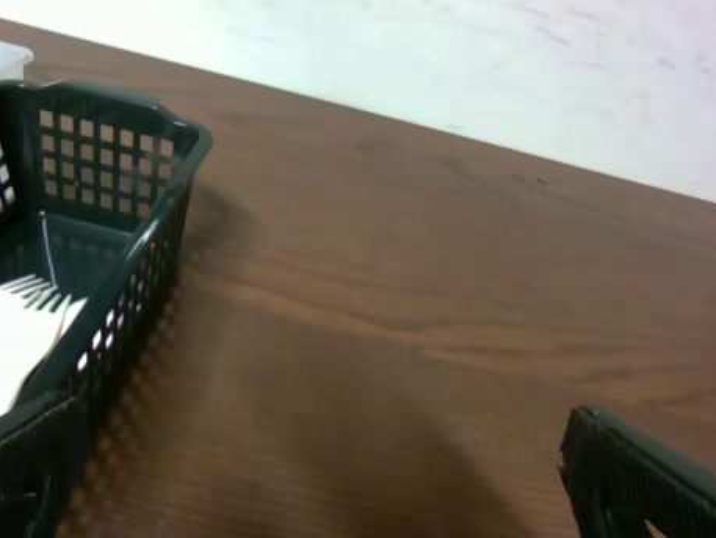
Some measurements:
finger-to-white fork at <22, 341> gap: 21 cm
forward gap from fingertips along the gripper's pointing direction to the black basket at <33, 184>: 23 cm
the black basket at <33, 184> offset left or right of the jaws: left 18 cm
